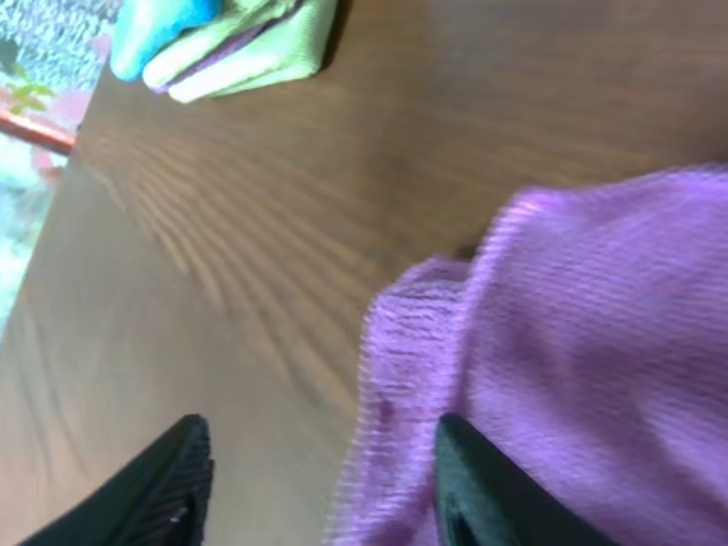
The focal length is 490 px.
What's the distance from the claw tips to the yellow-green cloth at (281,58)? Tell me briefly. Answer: Close to 24.2 cm.
